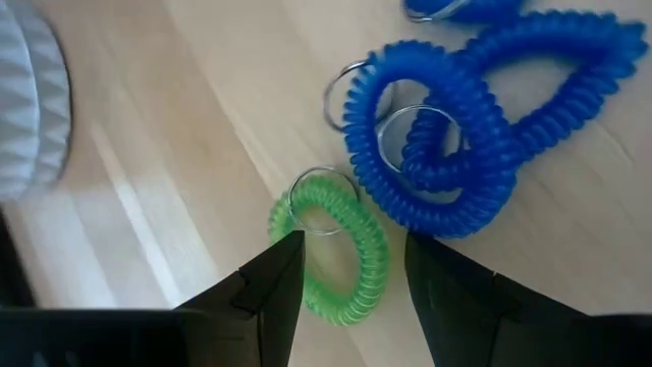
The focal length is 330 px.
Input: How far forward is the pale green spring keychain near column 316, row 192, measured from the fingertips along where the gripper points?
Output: 0.009 m or so.
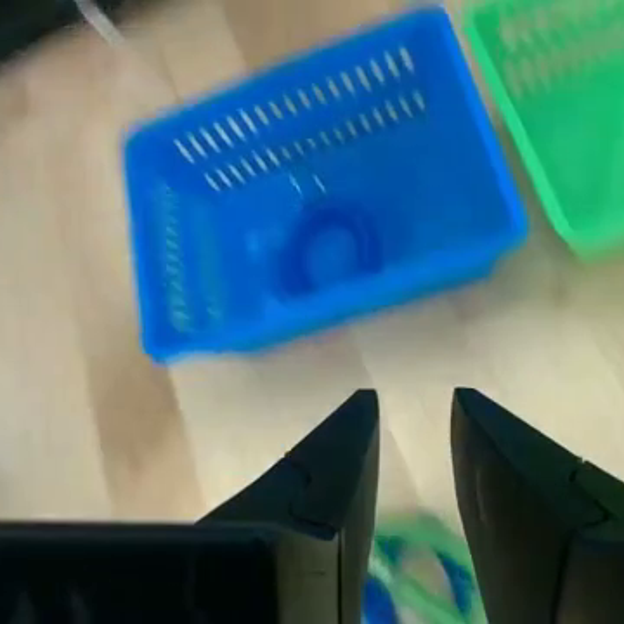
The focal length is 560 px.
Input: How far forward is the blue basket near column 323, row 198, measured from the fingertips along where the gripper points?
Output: 0.187 m or so.
